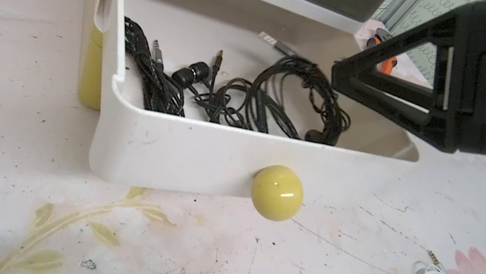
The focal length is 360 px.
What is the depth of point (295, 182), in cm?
19.5
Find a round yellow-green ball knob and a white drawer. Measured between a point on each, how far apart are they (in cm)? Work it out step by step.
Round yellow-green ball knob: at (278, 193), depth ≈ 19.0 cm
White drawer: at (186, 153), depth ≈ 17.8 cm
Offset in the image plane ≈ 5.2 cm
Depth offset = 19.0 - 17.8 = 1.2 cm
Total distance = sqrt(offset in the image plane^2 + depth offset^2) = sqrt(5.2^2 + 1.2^2) = 5.3 cm
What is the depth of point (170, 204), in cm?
29.2
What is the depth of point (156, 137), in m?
0.165
